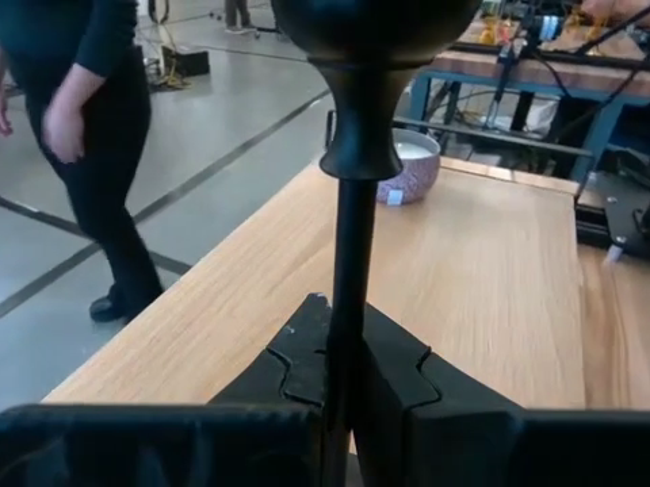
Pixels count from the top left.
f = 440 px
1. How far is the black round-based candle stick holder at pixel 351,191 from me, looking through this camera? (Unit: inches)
~3.1 inches
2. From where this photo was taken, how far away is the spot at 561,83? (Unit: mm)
~1375 millimetres
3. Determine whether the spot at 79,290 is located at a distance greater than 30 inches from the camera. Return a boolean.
true
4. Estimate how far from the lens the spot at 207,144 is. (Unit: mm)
~2923 millimetres
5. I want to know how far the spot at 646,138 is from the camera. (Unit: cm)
~162.1 centimetres
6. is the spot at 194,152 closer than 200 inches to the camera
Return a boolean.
true
